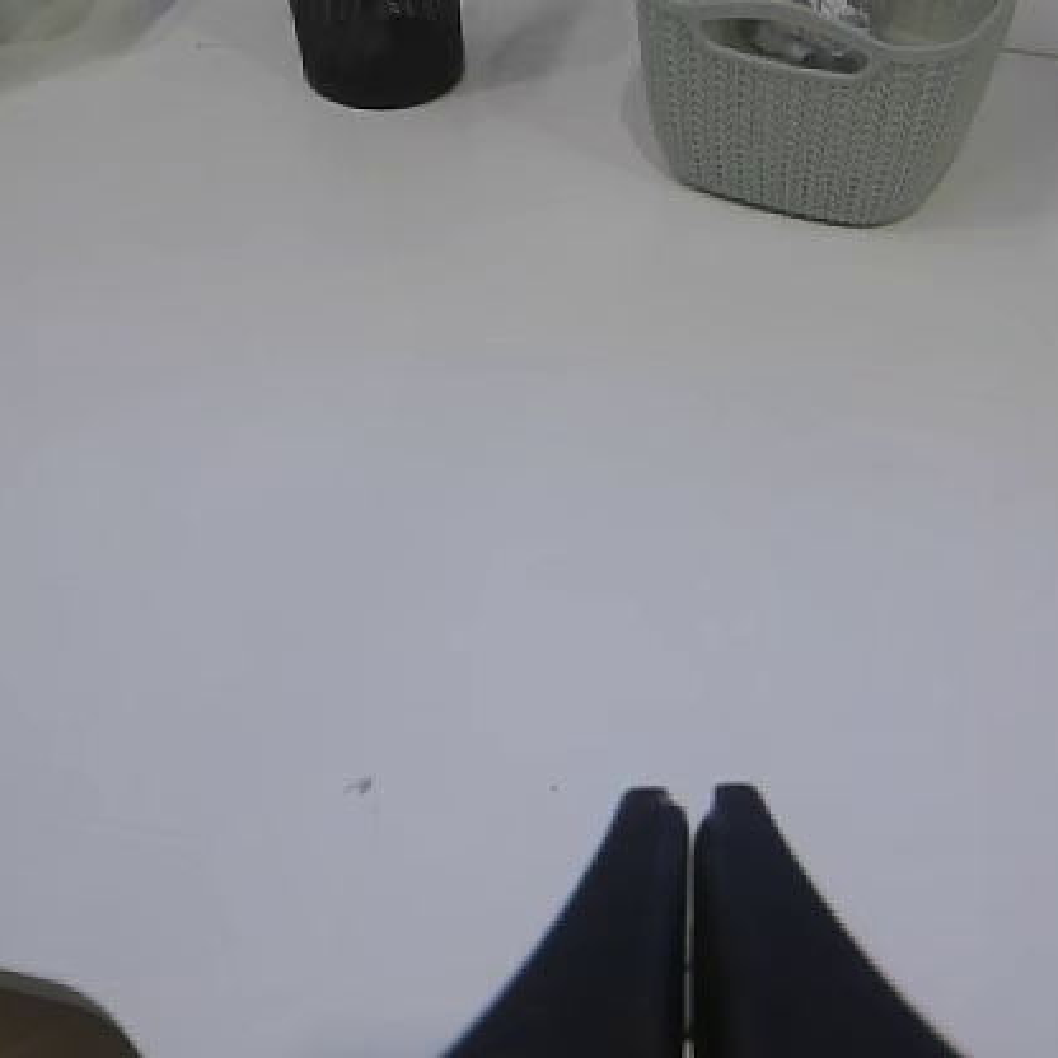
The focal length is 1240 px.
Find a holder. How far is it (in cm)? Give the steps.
Location: (380, 44)
Edges: (301, 55), (464, 55)
Size in the image = 464 - 301 = 163 px
True size ≈ 7.6 cm
Distance = focal length · true size / size in the image = 1240 · 7.6 / 163 = 57.8 cm
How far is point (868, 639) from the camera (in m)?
0.41
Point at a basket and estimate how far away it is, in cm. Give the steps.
Location: (825, 115)
Edges: (649, 113), (975, 113)
Size in the image = 975 - 649 = 326 px
True size ≈ 14.0 cm
Distance = focal length · true size / size in the image = 1240 · 14.0 / 326 = 53.3 cm
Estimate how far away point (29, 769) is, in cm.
36.6
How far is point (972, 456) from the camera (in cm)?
46.8
